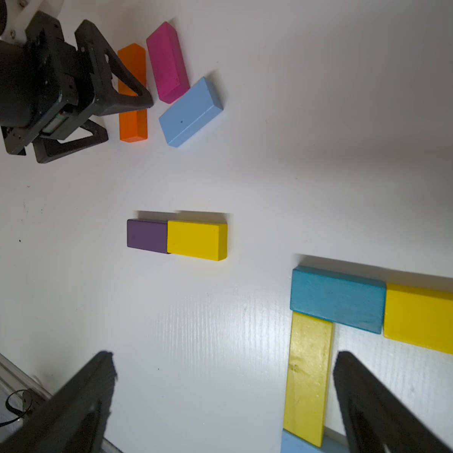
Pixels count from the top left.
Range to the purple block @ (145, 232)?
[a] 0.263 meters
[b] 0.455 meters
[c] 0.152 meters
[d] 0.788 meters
a
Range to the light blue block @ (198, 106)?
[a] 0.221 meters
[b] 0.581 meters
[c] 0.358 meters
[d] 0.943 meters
a
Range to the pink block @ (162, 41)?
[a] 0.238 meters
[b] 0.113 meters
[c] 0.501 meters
a
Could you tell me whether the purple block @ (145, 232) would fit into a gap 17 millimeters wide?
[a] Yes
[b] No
b
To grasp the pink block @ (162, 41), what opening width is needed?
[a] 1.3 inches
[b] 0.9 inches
a
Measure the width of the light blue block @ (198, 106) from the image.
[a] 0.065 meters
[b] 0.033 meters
b
